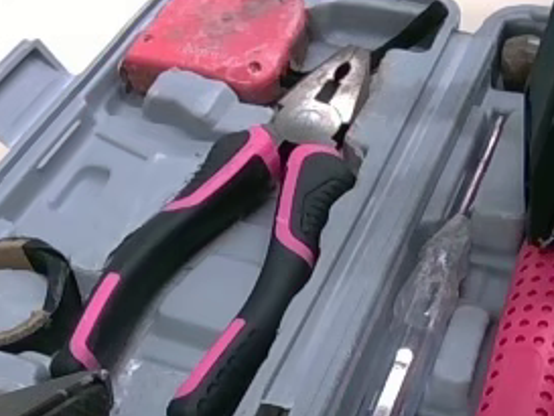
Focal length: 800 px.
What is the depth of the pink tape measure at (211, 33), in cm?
28.9
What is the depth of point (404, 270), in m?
0.21
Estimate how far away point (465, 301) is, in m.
0.21
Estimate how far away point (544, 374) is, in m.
0.18
